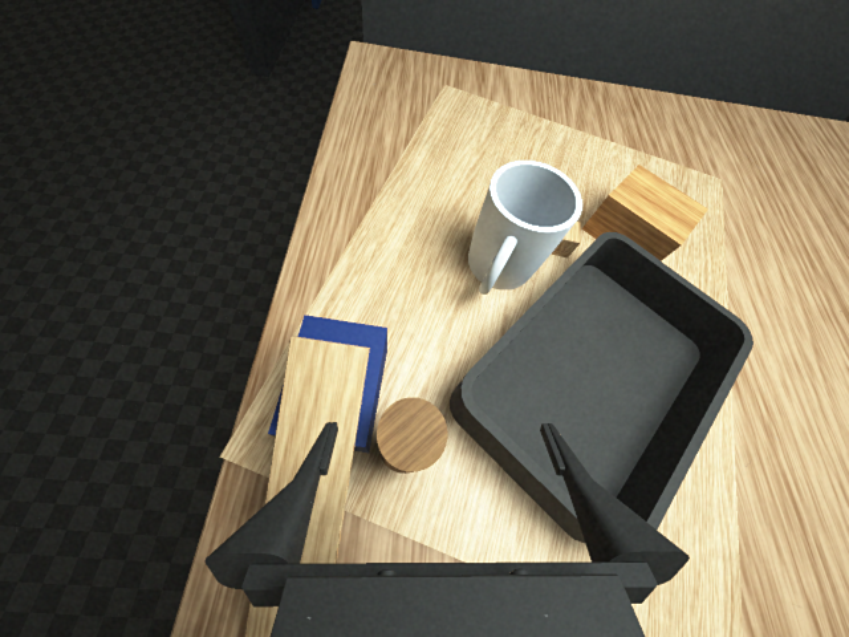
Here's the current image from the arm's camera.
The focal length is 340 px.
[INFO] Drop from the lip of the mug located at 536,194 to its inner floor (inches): 3.5 inches
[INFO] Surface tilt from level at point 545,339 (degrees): 0 deg
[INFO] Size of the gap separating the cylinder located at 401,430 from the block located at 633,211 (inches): 11.4 inches
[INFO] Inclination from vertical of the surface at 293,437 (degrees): 64 deg
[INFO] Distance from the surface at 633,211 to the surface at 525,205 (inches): 4.4 inches
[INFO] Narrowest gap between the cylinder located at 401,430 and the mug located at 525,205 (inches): 4.6 inches
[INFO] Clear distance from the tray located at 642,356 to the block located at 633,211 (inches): 1.2 inches
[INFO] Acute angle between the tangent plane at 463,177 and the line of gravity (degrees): 90 deg
